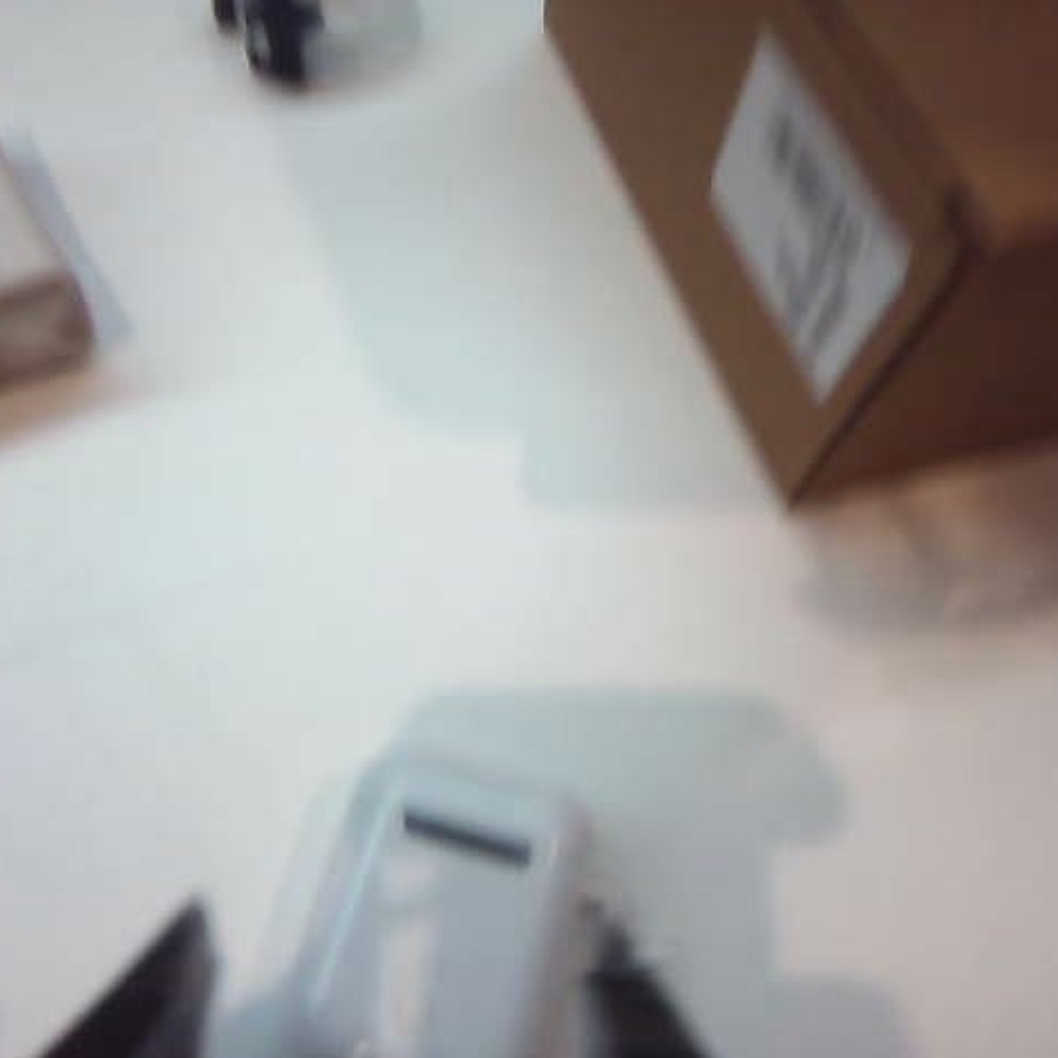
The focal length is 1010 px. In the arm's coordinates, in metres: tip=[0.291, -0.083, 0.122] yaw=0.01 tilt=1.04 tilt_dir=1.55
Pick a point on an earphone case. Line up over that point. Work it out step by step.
Earphone case: at (446, 929)
Where the gripper would land: (408, 1022)
Gap right in the image ≈ 0.005 m
Gap up in the image ≈ 0.013 m
Image right, in the arm's axes = (cos(yaw), sin(yaw)) = (cos(0.01), sin(0.01)) = (1.000, 0.010)
Image up, in the arm's axes = (-sin(yaw), cos(yaw)) = (-0.010, 1.000)
Move = gap right × image right + gap up × image up = 0.005 × (1.000, 0.010) + 0.013 × (-0.010, 1.000) = (0.005, 0.013) m
Target = tip + move = (0.291, -0.083) + (0.005, 0.013) = (0.296, -0.070) m
Distance to move = √(0.005² + 0.013²) = 0.014 m
Lined up to begin with (within 0.02 m)? 0.014 < 0.02, so yes
